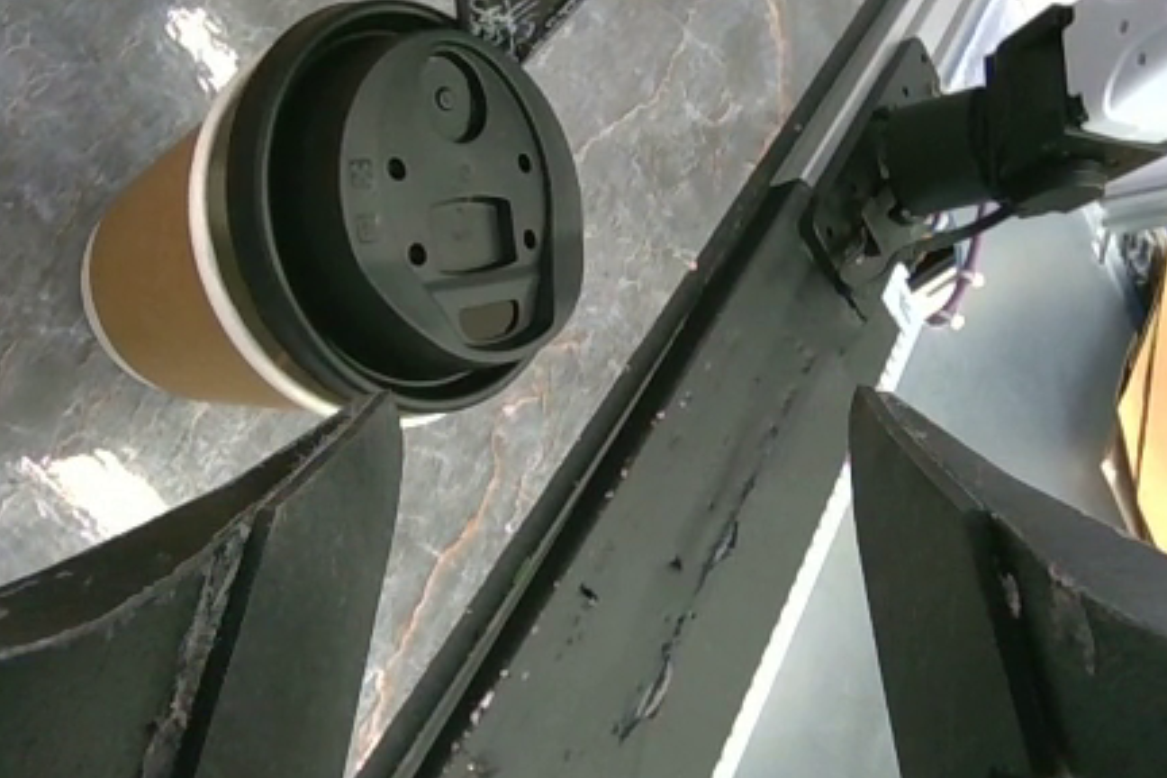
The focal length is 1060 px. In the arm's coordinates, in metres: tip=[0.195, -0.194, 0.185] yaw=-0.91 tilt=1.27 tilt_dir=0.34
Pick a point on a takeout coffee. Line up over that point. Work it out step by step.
Takeout coffee: at (336, 244)
Spot straight below the gripper: (124, 485)
Gap right in the image: about -0.012 m (as if seen from straight overhead; perspective puts the point's pixel right of the landing spot)
Gap up in the image: about 0.037 m
Image right, in the arm's axes = (cos(yaw), sin(yaw)) = (cos(-0.91), sin(-0.91)) = (0.614, -0.790)
Image up, in the arm's axes = (-sin(yaw), cos(yaw)) = (0.790, 0.614)
Move = gap right * image right + gap up * image up = -0.012 * (0.614, -0.790) + 0.037 * (0.790, 0.614) = (0.022, 0.032) m
New position = tip + move = (0.195, -0.194) + (0.022, 0.032) = (0.217, -0.162) m
Length of the move = sqrt(0.022^2 + 0.032^2) = 0.039 m
Lined up before the move (within 0.02 m)? 0.039 >= 0.02, so no
